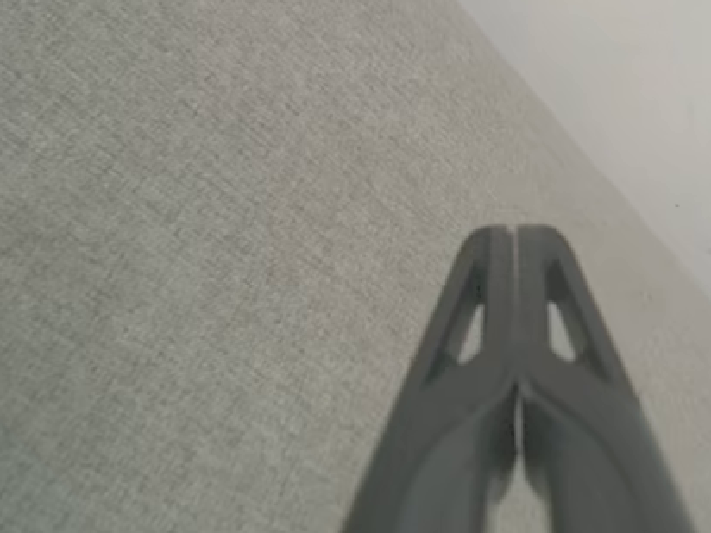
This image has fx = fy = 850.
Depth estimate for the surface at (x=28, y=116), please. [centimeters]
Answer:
21.2 centimeters.
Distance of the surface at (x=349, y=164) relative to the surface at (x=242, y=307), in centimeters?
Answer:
My estimate is 7.3 centimeters.
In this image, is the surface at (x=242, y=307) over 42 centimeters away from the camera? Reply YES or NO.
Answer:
NO
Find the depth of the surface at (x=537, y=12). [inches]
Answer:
That's 24.5 inches.
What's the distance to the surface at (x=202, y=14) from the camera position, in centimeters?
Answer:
I'd say 26.5 centimeters.
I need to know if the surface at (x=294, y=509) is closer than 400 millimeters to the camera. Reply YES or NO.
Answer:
YES
